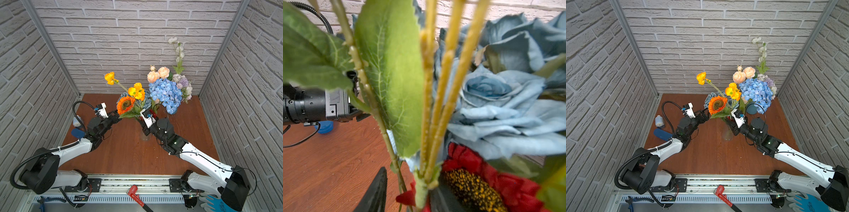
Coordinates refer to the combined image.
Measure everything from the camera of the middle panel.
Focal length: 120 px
In this image, the depth of the point at (355, 177) is roughly 328 millimetres.
In this image, the depth of the point at (283, 190) is roughly 264 millimetres.
In this image, the depth of the point at (328, 188) is roughly 293 millimetres.
In this image, the depth of the point at (367, 147) is roughly 407 millimetres.
In this image, the depth of the point at (318, 169) is roughly 319 millimetres.
In this image, the depth of the point at (313, 168) is roughly 318 millimetres.
The camera is separated from the point at (296, 170) by 300 millimetres.
